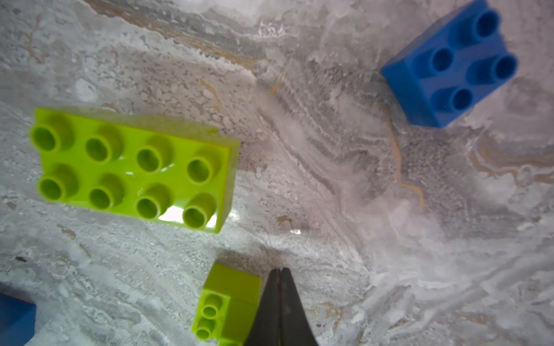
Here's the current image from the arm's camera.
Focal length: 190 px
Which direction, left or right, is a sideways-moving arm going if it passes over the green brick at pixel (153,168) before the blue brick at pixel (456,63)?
right
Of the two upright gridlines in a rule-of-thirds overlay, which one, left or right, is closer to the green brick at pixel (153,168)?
left
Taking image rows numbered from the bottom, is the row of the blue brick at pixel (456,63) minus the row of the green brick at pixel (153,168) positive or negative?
positive
